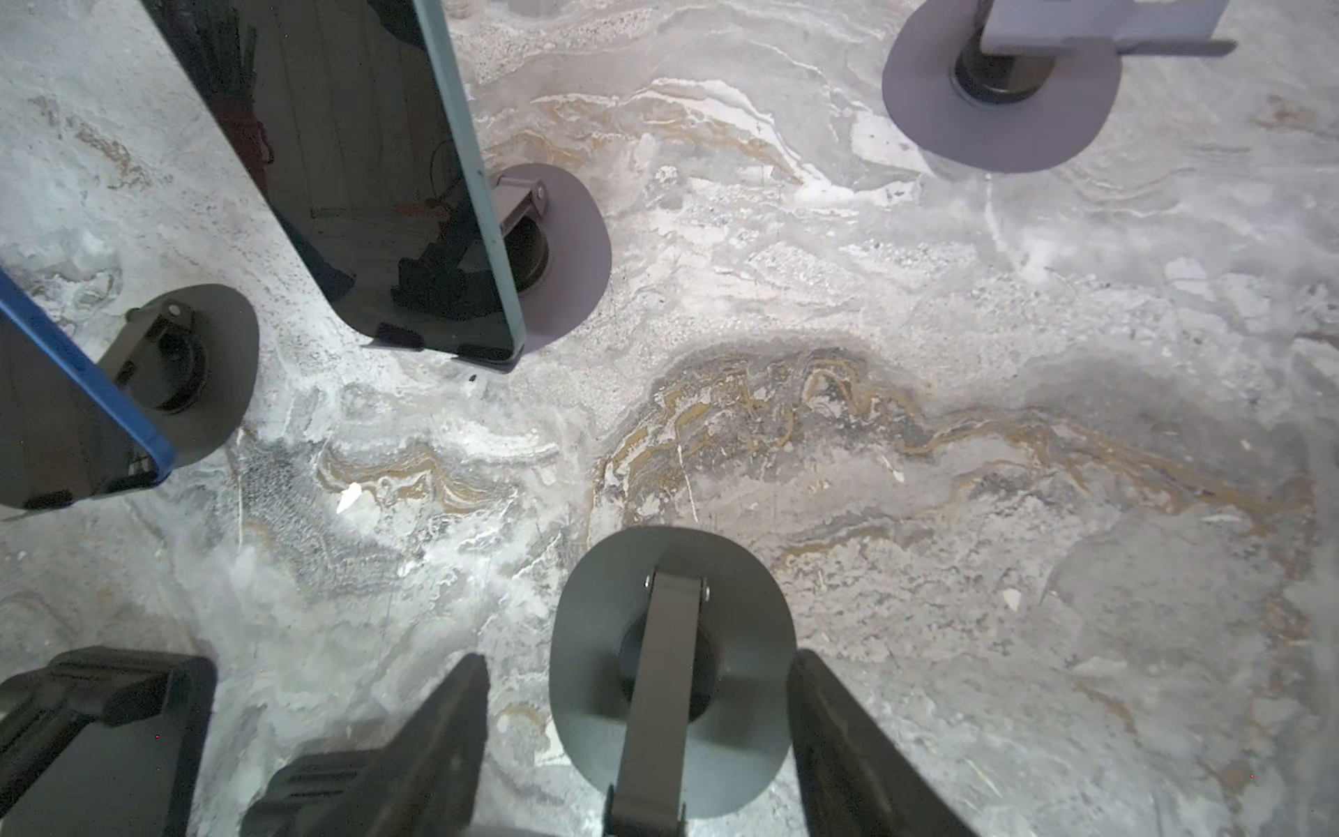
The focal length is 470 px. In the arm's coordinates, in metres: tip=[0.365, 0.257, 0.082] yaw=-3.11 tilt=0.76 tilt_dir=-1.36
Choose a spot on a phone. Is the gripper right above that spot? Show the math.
Phone: at (328, 82)
Spot straight below the gripper: (678, 630)
Offset right in the image ≈ -0.065 m
Offset up in the image ≈ 0.115 m
Image right, in the arm's axes = (cos(yaw), sin(yaw)) = (cos(-3.11), sin(-3.11)) = (-1.000, -0.032)
Image up, in the arm's axes = (-sin(yaw), cos(yaw)) = (0.032, -1.000)
Move = offset right × image right + offset up × image up = -0.065 × (-1.000, -0.032) + 0.115 × (0.032, -1.000) = (0.069, -0.113) m
Target = tip + move = (0.365, 0.257) + (0.069, -0.113) = (0.434, 0.144) m
Distance to move = √(0.069² + (-0.113)²) = 0.132 m
Lined up (within 0.02 m)? 0.132 ≥ 0.02, so no
